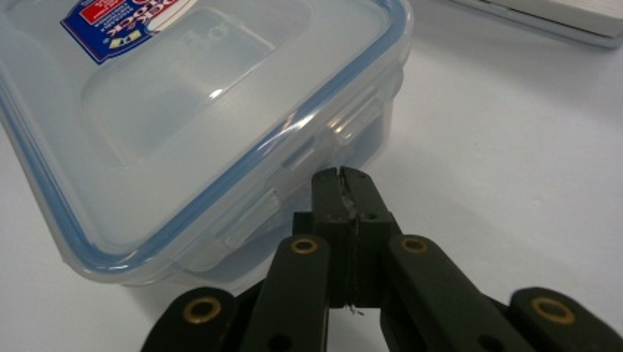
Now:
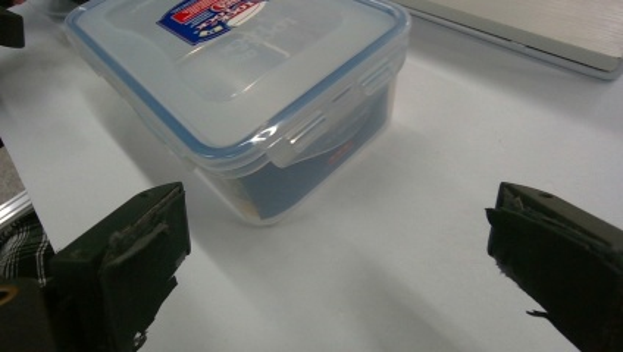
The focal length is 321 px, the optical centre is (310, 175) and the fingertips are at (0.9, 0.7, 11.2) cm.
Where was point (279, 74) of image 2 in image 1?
[209, 122]
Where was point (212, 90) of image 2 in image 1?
[117, 144]
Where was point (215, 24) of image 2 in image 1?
[132, 27]
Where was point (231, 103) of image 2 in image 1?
[140, 171]
